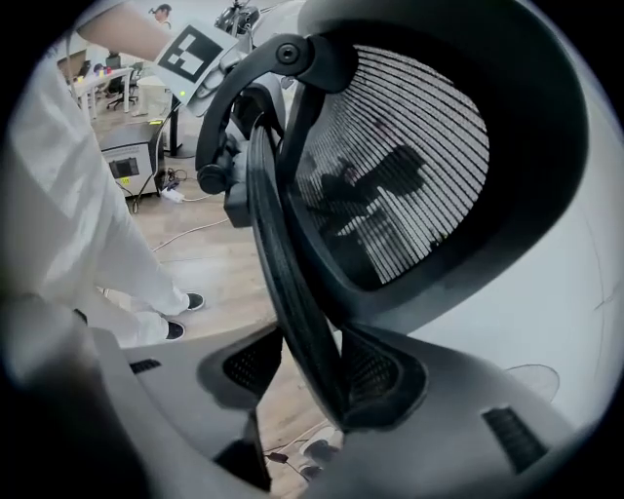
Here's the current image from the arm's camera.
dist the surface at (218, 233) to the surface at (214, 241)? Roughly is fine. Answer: 0.08m
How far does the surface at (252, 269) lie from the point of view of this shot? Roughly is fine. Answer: 1.04m
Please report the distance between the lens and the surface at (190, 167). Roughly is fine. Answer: 1.14m
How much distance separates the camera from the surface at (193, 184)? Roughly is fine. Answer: 1.08m
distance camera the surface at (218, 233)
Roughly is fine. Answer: 1.03m
